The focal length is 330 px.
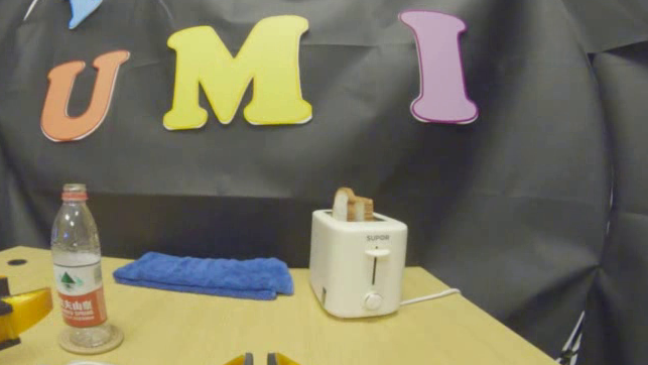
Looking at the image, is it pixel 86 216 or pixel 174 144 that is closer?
pixel 86 216

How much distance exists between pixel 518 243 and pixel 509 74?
43.5cm

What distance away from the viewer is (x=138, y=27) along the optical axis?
0.747 metres

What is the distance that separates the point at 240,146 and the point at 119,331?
50.7 centimetres

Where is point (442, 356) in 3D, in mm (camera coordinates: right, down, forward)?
(163, 241, 334)

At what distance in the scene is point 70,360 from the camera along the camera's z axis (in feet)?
0.772

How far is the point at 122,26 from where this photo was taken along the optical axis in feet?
2.463

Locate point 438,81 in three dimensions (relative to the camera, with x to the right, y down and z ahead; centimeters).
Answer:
(26.0, -25.5, 65.1)

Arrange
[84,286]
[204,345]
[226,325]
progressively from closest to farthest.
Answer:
[84,286], [204,345], [226,325]

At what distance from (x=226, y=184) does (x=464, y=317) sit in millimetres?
578

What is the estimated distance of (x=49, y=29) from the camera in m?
0.742

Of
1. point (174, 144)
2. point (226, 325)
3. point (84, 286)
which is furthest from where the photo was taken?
point (174, 144)

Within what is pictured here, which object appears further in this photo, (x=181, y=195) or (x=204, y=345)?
(x=181, y=195)

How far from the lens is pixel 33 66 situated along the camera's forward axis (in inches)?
28.52

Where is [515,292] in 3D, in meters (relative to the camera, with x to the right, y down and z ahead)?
(0.466, 0.272, 0.620)

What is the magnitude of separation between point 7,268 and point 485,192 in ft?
3.793

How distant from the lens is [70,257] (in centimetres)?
26.7

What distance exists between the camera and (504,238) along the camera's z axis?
642mm

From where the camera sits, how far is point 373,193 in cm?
69.7

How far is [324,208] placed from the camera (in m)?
0.701

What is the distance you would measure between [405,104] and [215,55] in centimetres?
47.9

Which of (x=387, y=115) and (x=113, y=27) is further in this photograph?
(x=113, y=27)

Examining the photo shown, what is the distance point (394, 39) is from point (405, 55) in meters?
0.057
